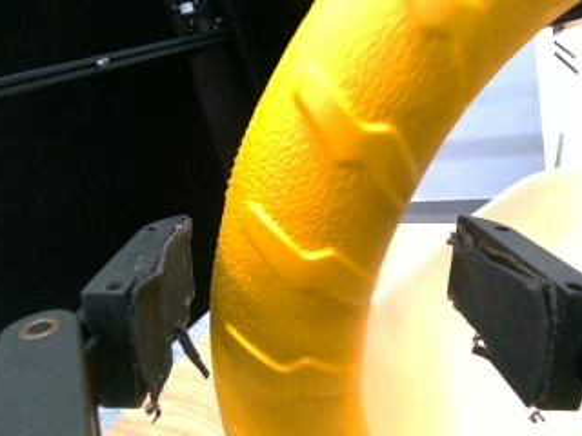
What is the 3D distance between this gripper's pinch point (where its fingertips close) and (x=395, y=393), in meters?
0.126

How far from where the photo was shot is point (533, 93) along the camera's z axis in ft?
4.576

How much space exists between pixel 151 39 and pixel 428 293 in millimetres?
1225

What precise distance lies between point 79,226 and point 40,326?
1082mm

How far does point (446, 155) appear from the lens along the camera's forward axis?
64.55 inches

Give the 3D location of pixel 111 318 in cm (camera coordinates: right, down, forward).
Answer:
(-3.3, 1.8, 7.2)

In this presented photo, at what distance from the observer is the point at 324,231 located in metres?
0.090

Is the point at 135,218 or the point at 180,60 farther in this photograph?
the point at 180,60

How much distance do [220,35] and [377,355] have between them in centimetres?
130.4

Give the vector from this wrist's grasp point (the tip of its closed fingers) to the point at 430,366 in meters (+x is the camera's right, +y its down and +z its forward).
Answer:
(0.067, 0.073, 0.099)

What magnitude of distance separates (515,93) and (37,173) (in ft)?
5.033

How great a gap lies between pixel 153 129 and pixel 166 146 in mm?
63

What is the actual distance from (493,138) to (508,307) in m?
1.647

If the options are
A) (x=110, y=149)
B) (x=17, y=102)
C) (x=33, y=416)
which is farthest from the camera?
(x=110, y=149)

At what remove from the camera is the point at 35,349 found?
0.062 meters

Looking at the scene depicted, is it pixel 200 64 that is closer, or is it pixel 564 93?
pixel 200 64

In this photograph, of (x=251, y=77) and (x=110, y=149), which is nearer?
(x=110, y=149)

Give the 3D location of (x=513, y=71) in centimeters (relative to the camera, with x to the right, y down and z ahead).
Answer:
(78.3, -51.5, 138.8)

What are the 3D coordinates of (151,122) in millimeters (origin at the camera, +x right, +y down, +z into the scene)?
(-415, -285, 1172)

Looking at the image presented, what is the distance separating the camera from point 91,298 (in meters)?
0.071

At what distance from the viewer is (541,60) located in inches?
53.81

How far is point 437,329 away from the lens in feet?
0.698

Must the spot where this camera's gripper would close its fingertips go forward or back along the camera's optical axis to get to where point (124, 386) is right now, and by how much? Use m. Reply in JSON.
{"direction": "back", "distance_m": 0.036}

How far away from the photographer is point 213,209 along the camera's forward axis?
1.363 m

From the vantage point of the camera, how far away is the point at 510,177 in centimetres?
156.5

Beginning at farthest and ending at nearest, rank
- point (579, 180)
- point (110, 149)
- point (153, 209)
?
point (153, 209), point (110, 149), point (579, 180)

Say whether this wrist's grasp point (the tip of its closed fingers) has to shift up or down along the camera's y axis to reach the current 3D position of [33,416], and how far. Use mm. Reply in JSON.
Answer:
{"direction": "down", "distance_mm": 20}
